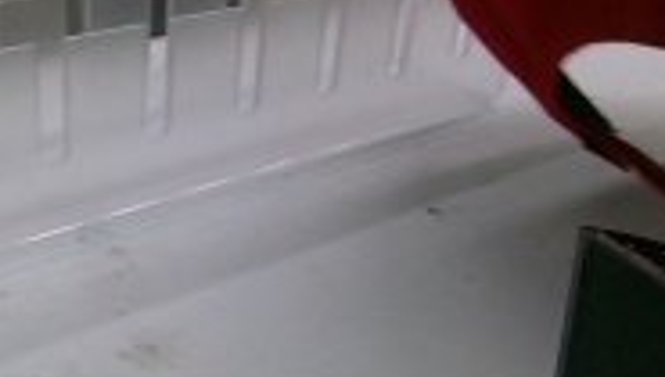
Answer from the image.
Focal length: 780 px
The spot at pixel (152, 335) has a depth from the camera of 218 millimeters.
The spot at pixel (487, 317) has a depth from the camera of 241 millimeters.
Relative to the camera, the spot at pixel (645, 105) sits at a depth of 414 millimeters.
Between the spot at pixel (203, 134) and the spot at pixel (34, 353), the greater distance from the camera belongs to the spot at pixel (203, 134).
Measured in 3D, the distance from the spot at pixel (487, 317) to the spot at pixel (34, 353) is 132 millimeters.
